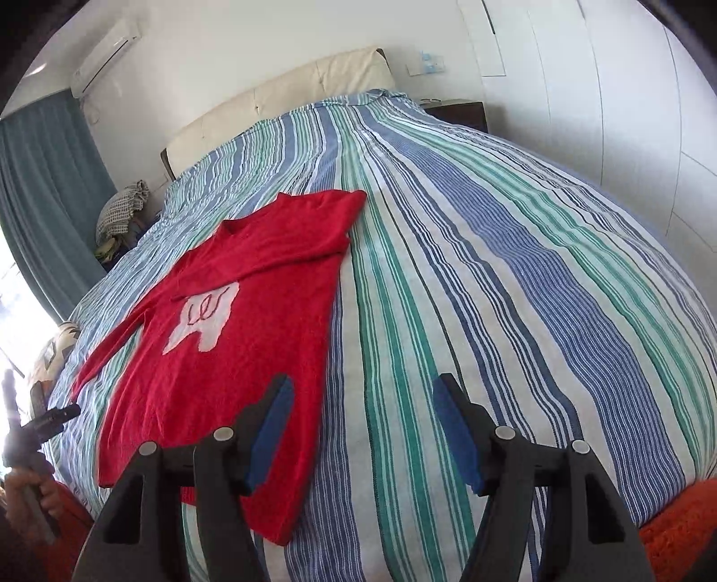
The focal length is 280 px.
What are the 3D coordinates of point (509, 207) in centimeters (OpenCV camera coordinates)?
(16.2, -11.2, 25.8)

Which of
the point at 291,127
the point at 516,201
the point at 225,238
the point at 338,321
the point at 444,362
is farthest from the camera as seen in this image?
the point at 291,127

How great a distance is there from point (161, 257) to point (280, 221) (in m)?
0.512

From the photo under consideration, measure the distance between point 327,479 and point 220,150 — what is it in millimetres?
1816

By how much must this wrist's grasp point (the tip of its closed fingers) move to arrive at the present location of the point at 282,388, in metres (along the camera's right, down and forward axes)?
(-0.033, -0.005, -0.027)

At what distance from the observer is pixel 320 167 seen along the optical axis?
63.9 centimetres

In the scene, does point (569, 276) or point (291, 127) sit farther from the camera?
point (291, 127)

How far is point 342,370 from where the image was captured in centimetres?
19.1

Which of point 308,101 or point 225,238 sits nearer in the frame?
point 225,238

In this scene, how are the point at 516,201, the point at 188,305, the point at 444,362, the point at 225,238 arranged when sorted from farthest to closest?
the point at 225,238 → the point at 188,305 → the point at 516,201 → the point at 444,362

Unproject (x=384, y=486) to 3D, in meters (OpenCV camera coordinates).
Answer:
(0.012, 0.098, 0.130)

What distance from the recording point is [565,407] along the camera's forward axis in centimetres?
11.9

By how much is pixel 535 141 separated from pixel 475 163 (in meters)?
1.192

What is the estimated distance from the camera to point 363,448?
0.486 ft

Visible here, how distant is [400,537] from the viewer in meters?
0.107

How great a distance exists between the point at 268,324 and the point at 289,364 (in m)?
0.059

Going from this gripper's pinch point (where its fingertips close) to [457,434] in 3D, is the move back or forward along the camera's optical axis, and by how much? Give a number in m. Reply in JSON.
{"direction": "back", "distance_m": 0.046}

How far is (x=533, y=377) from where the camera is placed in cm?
14.1

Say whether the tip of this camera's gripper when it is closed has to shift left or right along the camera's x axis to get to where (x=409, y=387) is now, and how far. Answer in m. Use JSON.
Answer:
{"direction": "right", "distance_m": 0.029}

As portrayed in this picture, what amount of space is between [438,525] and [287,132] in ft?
5.094

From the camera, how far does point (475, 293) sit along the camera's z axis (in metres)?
0.200

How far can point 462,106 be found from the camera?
1152 millimetres

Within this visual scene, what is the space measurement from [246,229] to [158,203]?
2159mm

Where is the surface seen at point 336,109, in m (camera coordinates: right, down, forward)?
(-0.138, -1.059, 1.180)

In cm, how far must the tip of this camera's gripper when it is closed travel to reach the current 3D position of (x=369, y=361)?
6.2

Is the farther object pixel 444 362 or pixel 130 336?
pixel 130 336

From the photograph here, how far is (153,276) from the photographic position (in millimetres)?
540
